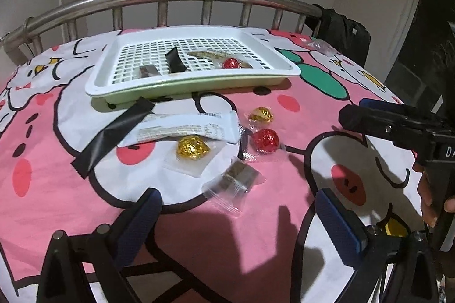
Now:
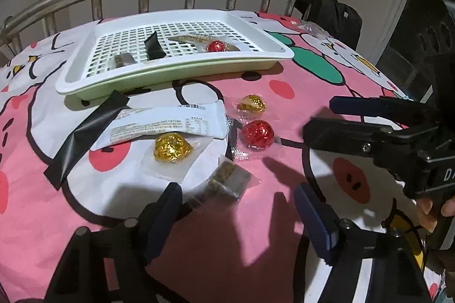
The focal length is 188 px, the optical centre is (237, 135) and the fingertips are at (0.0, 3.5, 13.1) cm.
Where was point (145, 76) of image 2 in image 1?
[168, 86]
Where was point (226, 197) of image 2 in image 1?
[236, 189]
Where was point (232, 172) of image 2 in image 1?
[242, 170]
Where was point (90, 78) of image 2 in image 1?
[117, 84]
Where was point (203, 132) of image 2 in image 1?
[219, 136]
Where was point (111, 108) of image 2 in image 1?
[138, 112]
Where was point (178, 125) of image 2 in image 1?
[198, 130]
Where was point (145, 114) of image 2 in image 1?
[169, 119]
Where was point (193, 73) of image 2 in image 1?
[210, 86]
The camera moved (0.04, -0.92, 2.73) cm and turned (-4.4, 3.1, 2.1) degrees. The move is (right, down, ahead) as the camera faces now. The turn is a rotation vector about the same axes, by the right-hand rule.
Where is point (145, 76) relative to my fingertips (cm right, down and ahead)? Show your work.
Match in image 1: (168, 86)
Lens distortion: too large to triangulate
Depth: about 17.1 cm
Right of the camera: about -9.5 cm
Down from the camera: about -6.2 cm
Offset = (right, down, depth) - fingertips = (-9.5, -6.2, 17.1) - (0.0, 3.5, 13.1) = (-9.5, -9.7, 4.0) cm
Between the fingers? no
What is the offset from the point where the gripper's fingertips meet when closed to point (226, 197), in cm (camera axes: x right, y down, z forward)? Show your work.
Match in image 1: (236, 189)
Lens distortion: small
Corrected for the turn = (236, 189) rotated by (4.4, -3.1, -2.1) degrees = (228, 174)
Parallax in y = 174 - 197 = -23 px
Pixels from centre = 174 - 135 = 39 px
Depth = (focal length * move down - pixels from centre * move ahead) / parallax = (188 * (-0.92) - 39 * 2.73) / (-23) = (-172.96 - 106.47) / (-23) = -279.43 / (-23) = 12.1 cm
Right of the camera = (x - centre x) * depth / focal length = (226 - 237) * 12.1 / 188 = -0.7 cm
Down from the camera = (y - centre y) * depth / focal length = (197 - 135) * 12.1 / 188 = 4.0 cm
Offset = (right, down, depth) - fingertips = (-0.7, 4.0, 12.1) - (0.0, 3.5, 13.1) = (-0.7, 0.5, -1.0) cm
Between the fingers? yes
